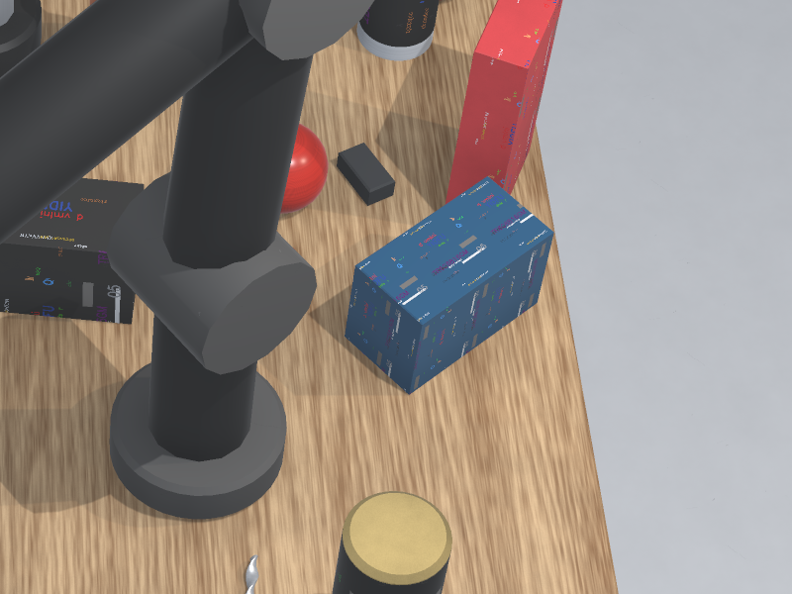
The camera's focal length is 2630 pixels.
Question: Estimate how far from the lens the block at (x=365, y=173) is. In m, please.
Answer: 1.88

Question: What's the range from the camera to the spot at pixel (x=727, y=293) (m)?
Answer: 3.07

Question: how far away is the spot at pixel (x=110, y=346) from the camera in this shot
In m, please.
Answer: 1.78

